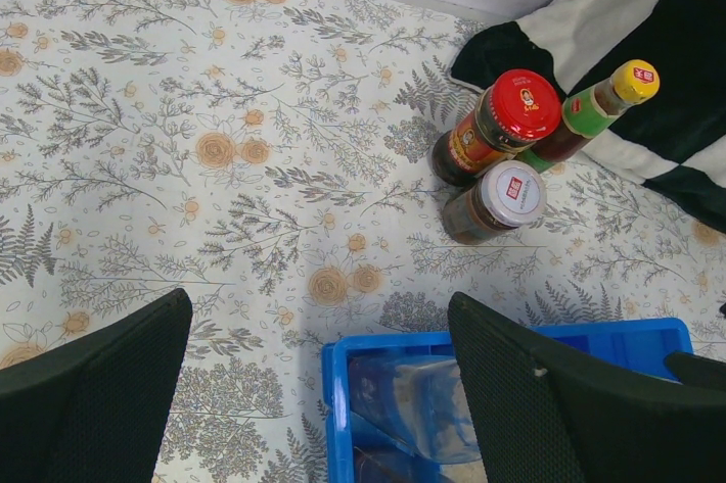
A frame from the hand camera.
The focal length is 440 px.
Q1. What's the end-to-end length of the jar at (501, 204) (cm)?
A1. 10.5 cm

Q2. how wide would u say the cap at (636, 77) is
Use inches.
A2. 1.3 in

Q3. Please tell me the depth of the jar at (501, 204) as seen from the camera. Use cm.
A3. 39.5 cm

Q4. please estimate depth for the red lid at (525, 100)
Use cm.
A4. 37.5 cm

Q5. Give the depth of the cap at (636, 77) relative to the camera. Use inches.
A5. 13.1 in

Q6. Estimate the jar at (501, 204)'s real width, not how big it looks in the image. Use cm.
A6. 5.7 cm

